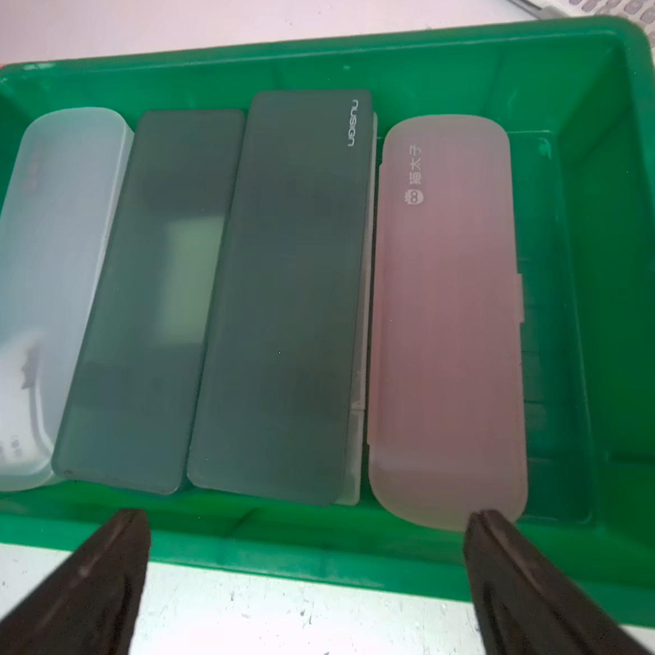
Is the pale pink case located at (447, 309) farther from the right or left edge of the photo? Left.
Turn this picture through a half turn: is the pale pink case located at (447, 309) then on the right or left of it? Left.
